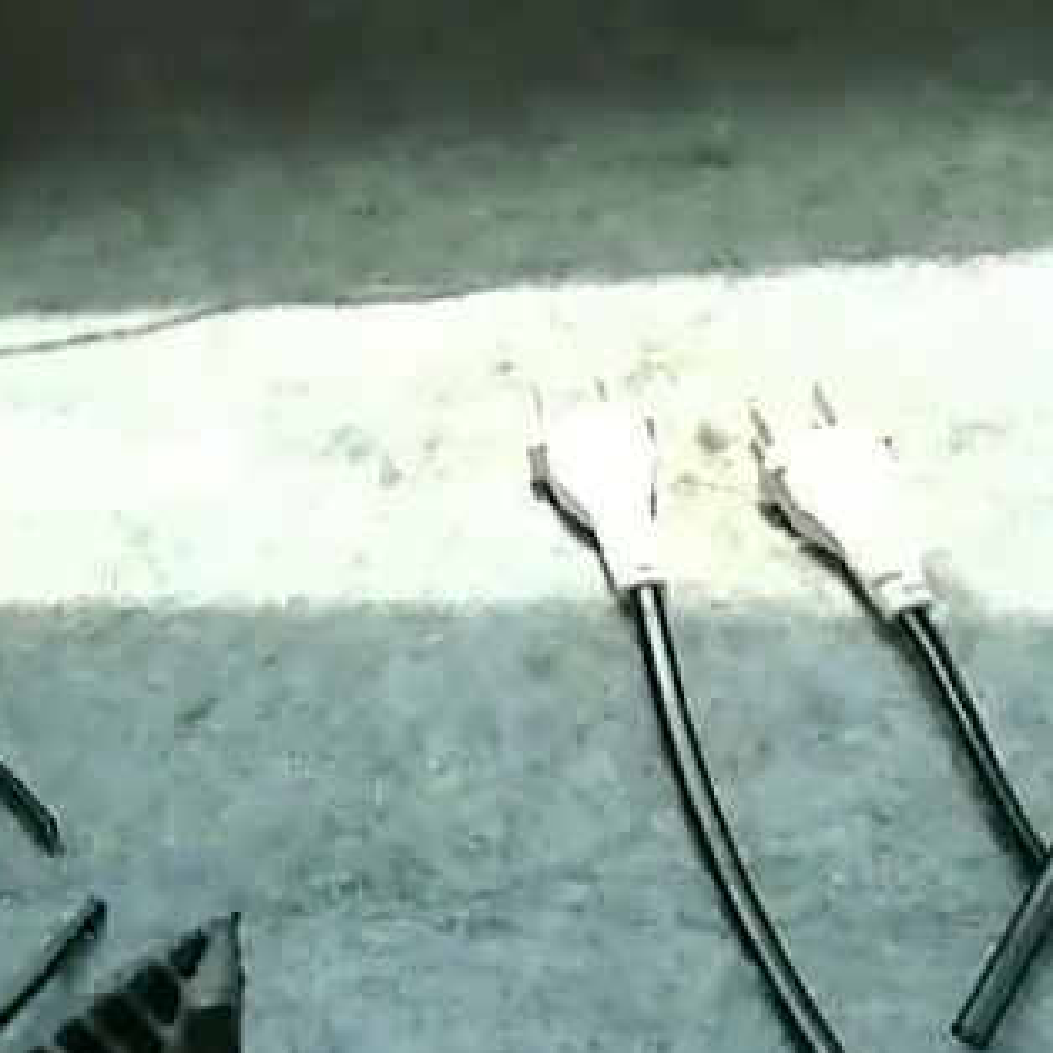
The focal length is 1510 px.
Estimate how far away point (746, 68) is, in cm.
34.2
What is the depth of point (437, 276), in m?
0.325
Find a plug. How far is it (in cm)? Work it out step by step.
Location: (826, 474)
Edges: (782, 522), (904, 486)
Apparent size = √((904 − 782)² + (522 − 486)²) = 127 px
True size ≈ 2.2 cm
Depth = focal length × true size / apparent size = 1510 × 2.2 / 127 = 26.2 cm
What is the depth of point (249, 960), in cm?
25.3
